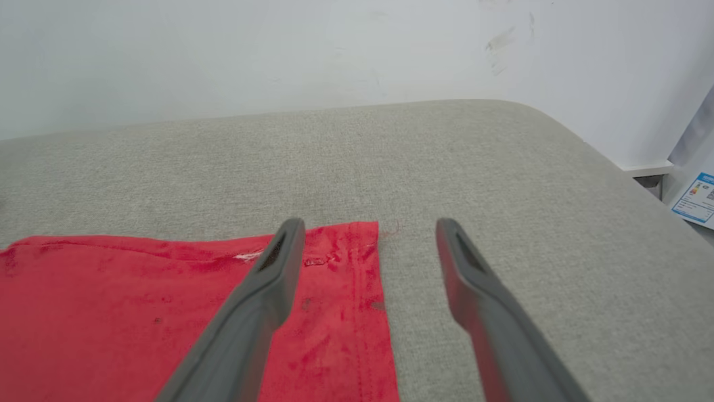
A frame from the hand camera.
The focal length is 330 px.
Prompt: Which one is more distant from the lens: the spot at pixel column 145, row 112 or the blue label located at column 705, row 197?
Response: the blue label located at column 705, row 197

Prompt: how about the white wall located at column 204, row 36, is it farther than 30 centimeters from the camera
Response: yes

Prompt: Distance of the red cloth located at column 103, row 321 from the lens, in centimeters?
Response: around 17.3 centimeters

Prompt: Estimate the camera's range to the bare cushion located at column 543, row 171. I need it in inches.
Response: around 11.1 inches

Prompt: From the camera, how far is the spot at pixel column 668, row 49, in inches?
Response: around 23.5 inches

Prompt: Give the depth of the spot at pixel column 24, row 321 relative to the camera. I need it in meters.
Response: around 0.174 meters

